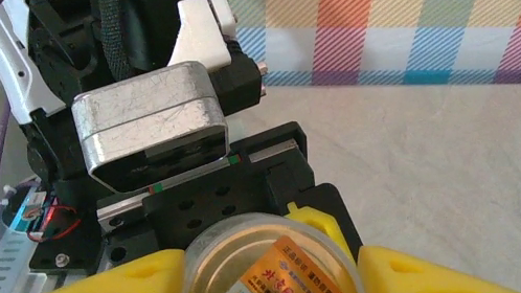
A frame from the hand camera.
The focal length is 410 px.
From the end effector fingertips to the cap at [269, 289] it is 0.8 cm.
